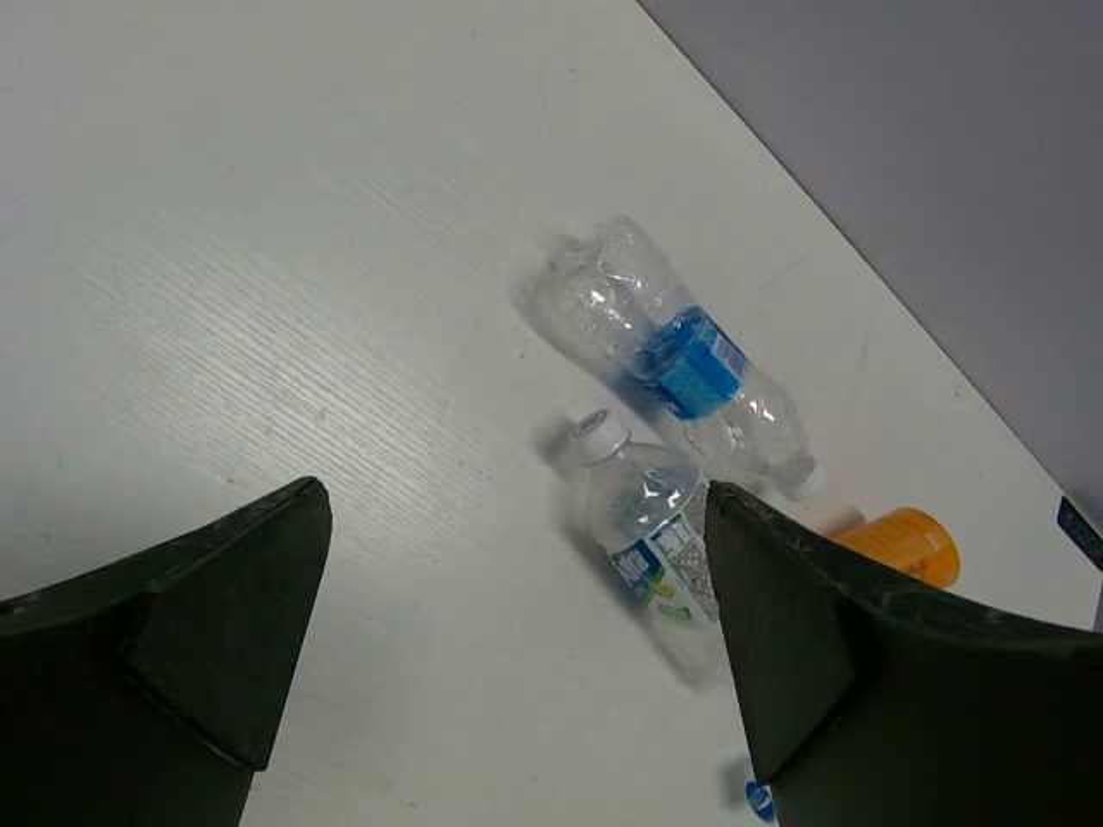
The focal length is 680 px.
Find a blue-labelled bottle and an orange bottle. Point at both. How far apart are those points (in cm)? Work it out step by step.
Blue-labelled bottle: at (614, 288), depth ≈ 38.3 cm
Orange bottle: at (909, 541), depth ≈ 46.2 cm
Difference across the image ≈ 26.4 cm
Depth difference = 46.2 - 38.3 = 7.9 cm
Straight-line distance = sqrt(difference across the image^2 + depth difference^2) = sqrt(26.4^2 + 7.9^2) = 27.6 cm
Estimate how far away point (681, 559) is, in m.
0.36
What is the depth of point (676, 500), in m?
0.36
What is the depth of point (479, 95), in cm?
39.4
